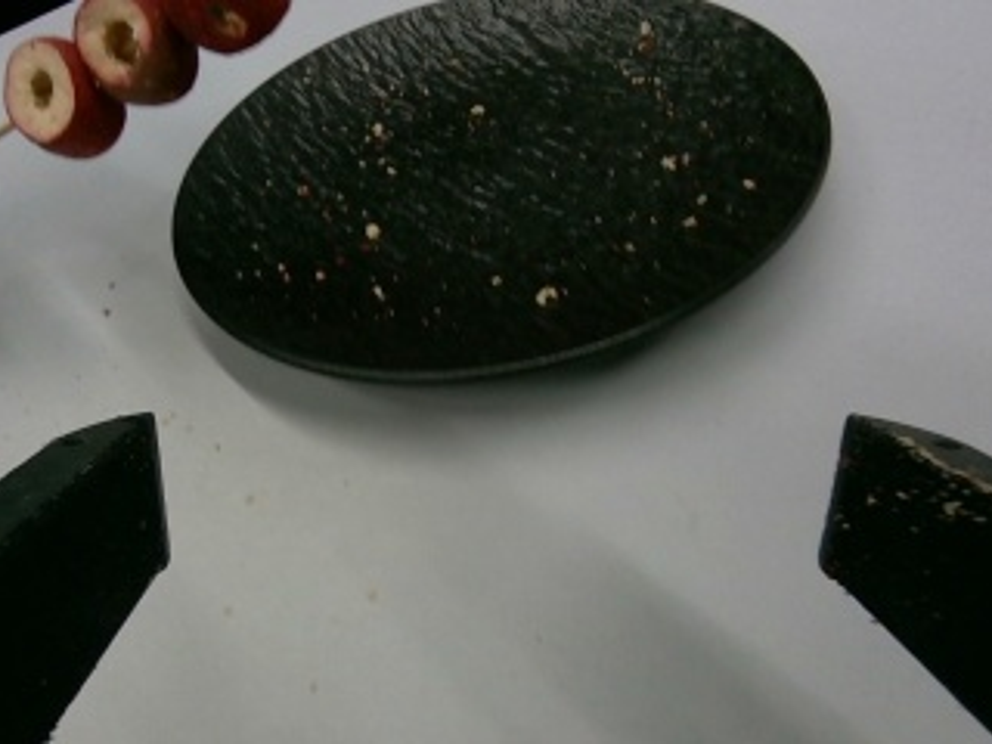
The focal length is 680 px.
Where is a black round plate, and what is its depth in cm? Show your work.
Pixel: (519, 199)
Endpoints: (181, 190), (813, 190)
Apparent span = 813 − 181 = 632 px
True span ≈ 19.2 cm
Depth = focal length × true span ÷ apparent span = 680 × 19.2 ÷ 632 = 20.7 cm
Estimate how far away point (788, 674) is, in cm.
12.6
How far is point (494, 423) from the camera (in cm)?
17.4
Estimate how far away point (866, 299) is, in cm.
17.3
